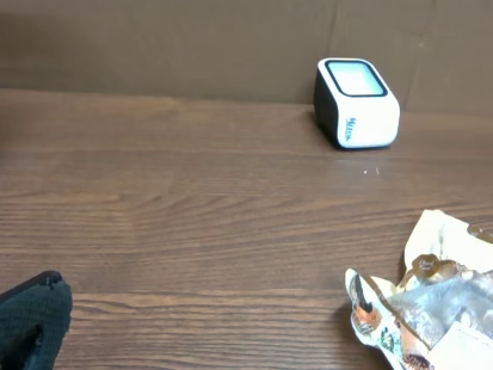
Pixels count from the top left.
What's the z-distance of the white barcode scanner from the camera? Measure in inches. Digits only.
19.2

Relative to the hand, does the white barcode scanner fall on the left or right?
right

